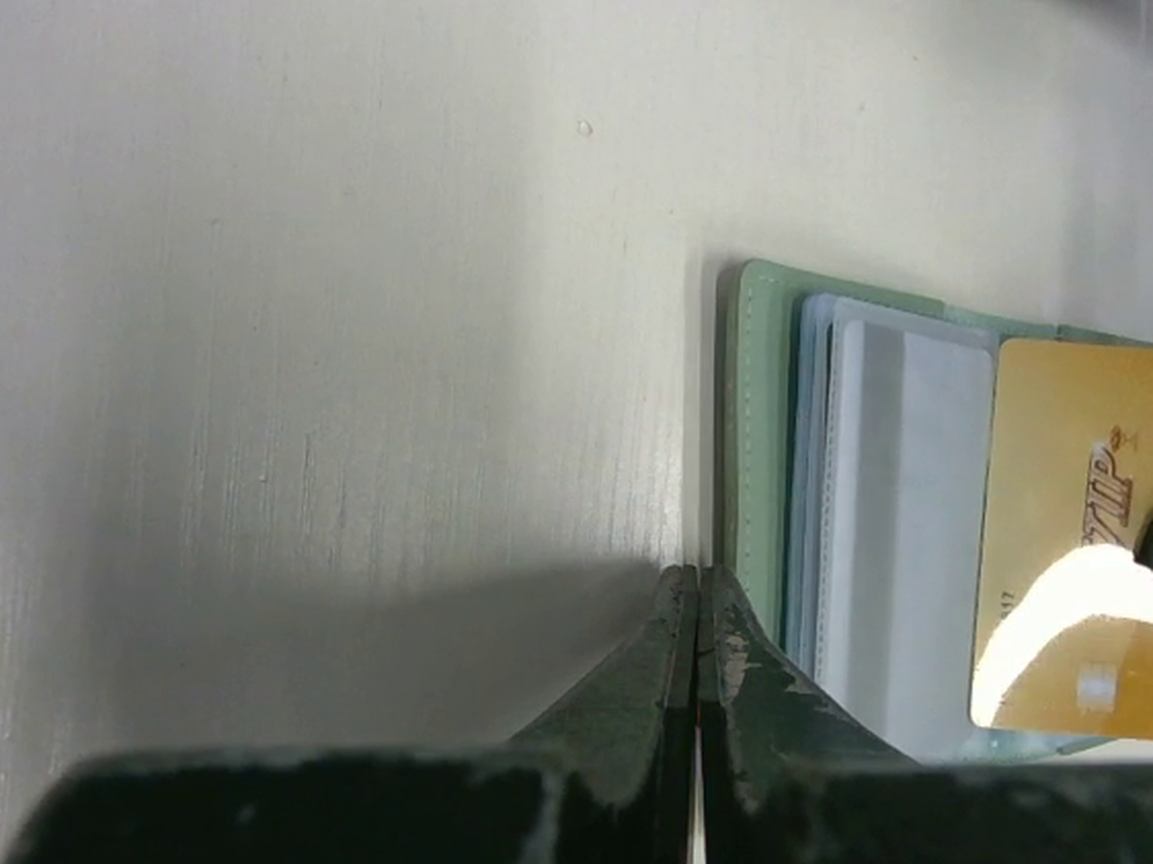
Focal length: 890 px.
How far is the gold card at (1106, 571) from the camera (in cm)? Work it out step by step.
Real size ≈ 8.4 cm
Endpoints: (1091, 733), (1127, 347)
Size in the image = sqrt((1127 - 1091)^2 + (733 - 347)^2) = 388 px
Depth = focal length * real size / size in the image = 890 * 8.4 / 388 = 19.3 cm
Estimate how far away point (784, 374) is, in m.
0.164
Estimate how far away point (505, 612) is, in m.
0.134
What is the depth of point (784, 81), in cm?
16.8
